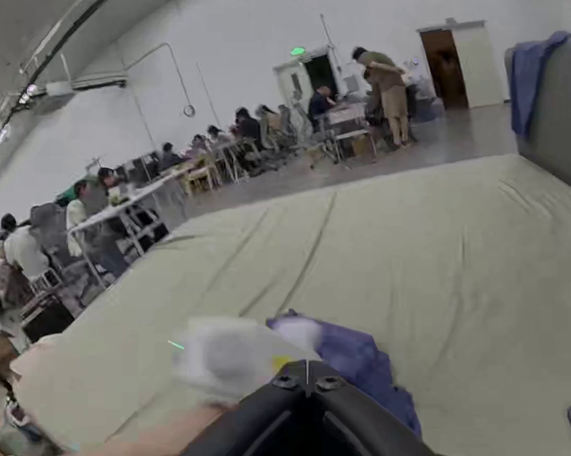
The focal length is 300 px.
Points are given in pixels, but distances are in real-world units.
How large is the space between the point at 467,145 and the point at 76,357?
4.26m

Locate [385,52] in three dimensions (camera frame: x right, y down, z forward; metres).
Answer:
(2.230, -4.103, 5.877)

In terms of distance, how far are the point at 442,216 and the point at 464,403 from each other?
643 millimetres

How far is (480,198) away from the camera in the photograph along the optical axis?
2.874 feet

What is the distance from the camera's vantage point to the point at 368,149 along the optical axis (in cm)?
400.7

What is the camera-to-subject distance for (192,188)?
5.98 m

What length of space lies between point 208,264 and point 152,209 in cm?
145.5

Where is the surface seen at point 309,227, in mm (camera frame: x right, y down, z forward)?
(90, -2, 1120)

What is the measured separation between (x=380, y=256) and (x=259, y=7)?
7.81 m

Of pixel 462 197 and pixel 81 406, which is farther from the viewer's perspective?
pixel 462 197

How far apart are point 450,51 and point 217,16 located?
5.88m

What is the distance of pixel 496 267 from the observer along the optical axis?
1.834ft

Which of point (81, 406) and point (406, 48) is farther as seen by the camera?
point (406, 48)

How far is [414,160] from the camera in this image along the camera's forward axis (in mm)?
3354

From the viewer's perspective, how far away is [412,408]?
36.4 cm

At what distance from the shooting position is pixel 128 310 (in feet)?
3.27

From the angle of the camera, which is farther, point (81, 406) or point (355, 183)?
point (355, 183)

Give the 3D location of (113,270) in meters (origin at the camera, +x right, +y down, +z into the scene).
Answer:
(-1.673, 0.395, 2.563)

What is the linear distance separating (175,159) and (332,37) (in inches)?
178.65

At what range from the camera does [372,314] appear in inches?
23.28

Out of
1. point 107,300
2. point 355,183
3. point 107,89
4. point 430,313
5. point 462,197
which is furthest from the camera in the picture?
point 107,89

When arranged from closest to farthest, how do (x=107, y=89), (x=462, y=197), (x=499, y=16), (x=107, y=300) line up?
1. (x=462, y=197)
2. (x=107, y=300)
3. (x=499, y=16)
4. (x=107, y=89)

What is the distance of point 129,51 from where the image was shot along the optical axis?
7473mm
